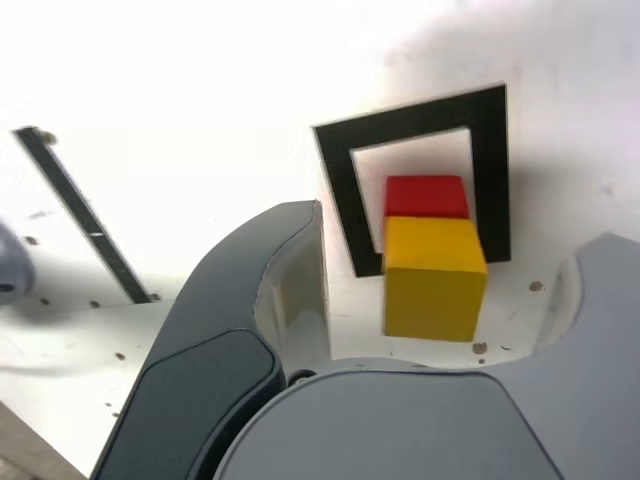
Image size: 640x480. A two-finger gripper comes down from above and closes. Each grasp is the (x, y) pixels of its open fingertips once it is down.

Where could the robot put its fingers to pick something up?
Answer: [[362, 258], [496, 263]]

